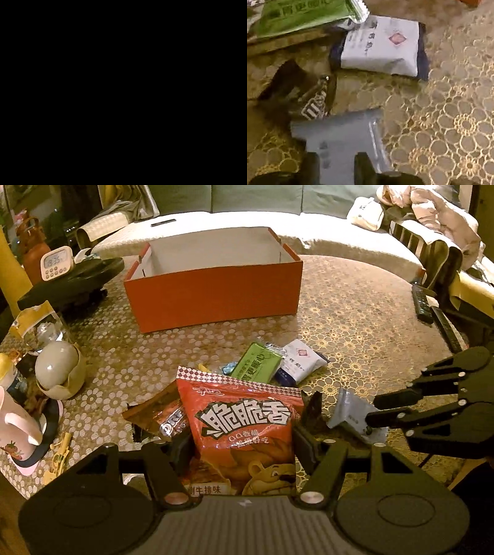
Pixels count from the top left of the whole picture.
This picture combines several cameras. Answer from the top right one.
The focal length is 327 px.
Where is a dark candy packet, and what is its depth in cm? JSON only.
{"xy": [302, 93], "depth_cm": 21.9}
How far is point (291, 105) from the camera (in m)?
0.22
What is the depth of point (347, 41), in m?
0.27
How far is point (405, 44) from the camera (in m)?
0.26
